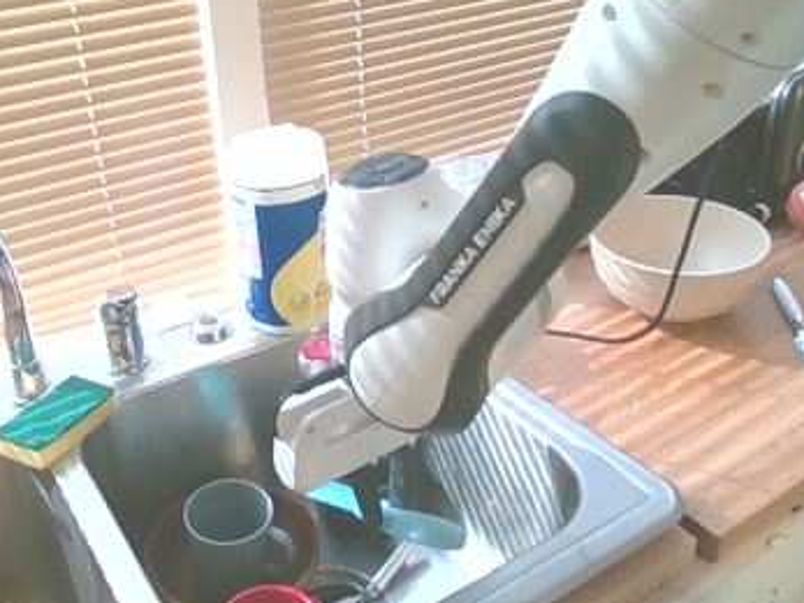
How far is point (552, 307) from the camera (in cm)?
62.9
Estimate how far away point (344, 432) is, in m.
0.72
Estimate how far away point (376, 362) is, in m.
0.56
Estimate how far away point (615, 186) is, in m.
0.47
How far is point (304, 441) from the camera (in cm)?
69.6
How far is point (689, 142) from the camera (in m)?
0.47
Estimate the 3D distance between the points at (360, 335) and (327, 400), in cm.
15.9
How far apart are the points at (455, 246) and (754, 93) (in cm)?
17.2
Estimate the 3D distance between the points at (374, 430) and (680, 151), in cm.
36.9
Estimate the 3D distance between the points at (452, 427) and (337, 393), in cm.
17.0
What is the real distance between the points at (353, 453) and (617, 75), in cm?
40.1
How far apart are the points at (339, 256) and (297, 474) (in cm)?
17.9
